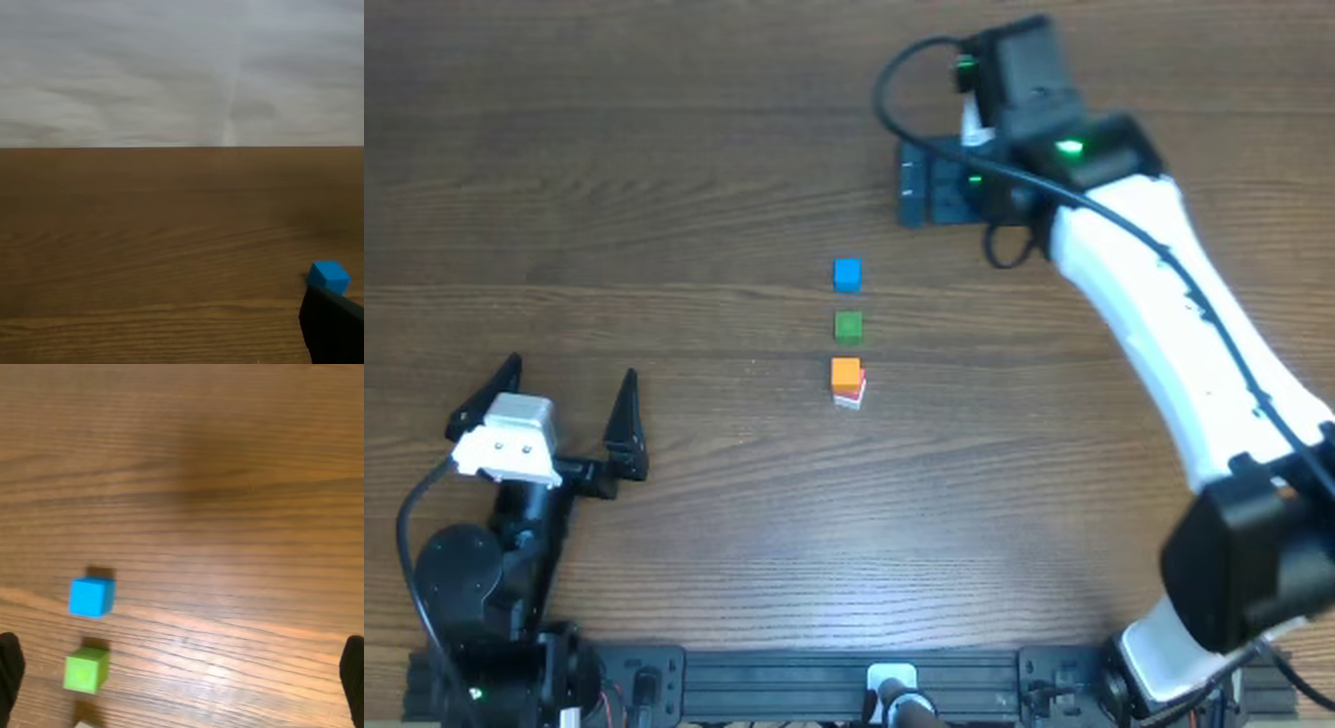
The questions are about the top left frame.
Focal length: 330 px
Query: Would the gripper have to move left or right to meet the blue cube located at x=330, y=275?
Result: right
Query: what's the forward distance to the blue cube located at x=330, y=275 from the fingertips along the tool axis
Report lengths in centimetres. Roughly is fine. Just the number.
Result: 19
